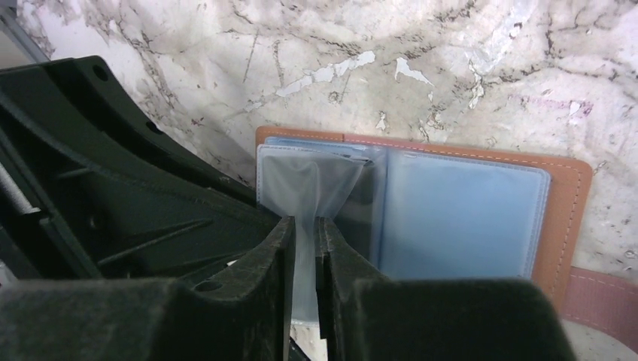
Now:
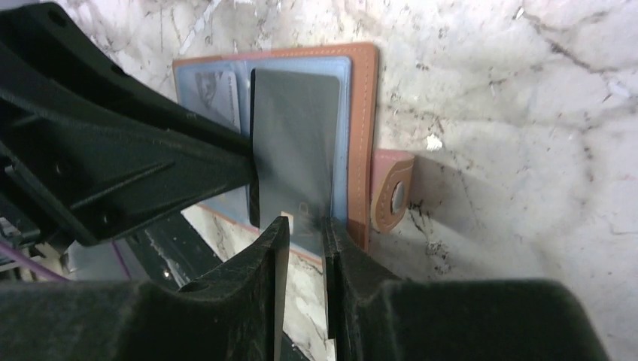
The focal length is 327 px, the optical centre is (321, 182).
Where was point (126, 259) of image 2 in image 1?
hidden
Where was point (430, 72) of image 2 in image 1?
out of view
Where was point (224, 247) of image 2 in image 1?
hidden
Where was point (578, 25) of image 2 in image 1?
out of view
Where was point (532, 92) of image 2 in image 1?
out of view
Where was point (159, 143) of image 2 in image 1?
moved
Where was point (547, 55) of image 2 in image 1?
out of view
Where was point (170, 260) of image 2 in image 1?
hidden
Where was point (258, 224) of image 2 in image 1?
hidden
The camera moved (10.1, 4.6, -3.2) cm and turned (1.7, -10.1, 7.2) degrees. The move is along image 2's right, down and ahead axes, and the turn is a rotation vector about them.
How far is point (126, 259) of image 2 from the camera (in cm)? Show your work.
Same point in image 1: hidden, so can't triangulate
Estimated depth ~ 41.9 cm
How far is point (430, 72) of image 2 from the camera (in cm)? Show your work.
Same point in image 1: out of view, so can't triangulate
Estimated depth ~ 11.2 cm
